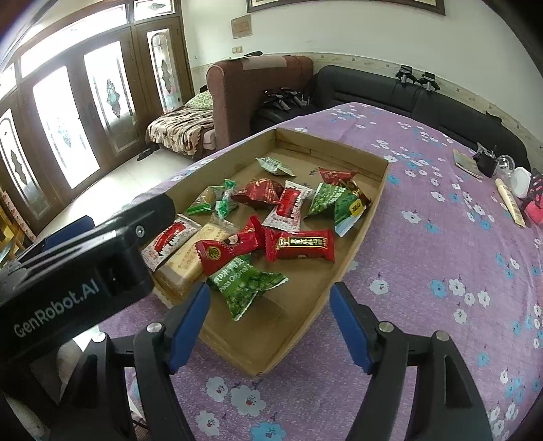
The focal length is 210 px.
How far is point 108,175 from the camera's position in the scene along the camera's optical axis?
2.055 m

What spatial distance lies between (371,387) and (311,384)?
10.0 centimetres

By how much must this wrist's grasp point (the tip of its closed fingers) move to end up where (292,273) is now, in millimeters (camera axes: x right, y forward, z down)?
(18, 55, 3)

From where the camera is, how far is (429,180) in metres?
0.279

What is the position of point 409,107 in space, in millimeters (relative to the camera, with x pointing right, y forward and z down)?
(928, 989, -825)

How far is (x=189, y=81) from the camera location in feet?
7.976

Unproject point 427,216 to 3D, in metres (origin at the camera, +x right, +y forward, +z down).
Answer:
(0.213, 0.226, -0.019)

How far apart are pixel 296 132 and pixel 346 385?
0.343 m

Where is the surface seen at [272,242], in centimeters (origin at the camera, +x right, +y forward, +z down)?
(0.1, 19.0, 1.2)

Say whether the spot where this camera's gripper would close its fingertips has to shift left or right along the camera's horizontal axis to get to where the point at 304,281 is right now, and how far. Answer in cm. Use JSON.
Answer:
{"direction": "right", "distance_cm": 2.8}

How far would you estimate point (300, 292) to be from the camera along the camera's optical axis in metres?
0.172

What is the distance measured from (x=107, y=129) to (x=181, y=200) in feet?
9.514

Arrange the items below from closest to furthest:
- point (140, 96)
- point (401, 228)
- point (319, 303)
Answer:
point (319, 303) < point (401, 228) < point (140, 96)

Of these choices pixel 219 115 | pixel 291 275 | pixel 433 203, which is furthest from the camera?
pixel 219 115

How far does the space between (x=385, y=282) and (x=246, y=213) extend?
0.166 meters

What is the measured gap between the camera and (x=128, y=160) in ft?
7.411

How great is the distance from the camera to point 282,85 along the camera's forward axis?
1.297 metres

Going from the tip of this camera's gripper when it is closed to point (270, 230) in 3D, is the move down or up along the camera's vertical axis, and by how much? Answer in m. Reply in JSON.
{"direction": "up", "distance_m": 0.036}

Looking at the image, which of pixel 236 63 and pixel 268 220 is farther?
pixel 236 63

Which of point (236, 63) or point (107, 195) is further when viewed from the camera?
point (107, 195)

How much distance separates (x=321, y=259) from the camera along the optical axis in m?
0.192

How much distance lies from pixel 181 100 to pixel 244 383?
11.378 feet

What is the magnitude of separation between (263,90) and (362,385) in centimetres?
155.1

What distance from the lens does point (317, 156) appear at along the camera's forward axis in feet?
1.050

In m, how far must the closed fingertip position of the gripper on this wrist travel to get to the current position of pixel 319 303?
0.038

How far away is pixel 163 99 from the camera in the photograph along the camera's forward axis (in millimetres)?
2315

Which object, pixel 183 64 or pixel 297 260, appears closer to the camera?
pixel 297 260
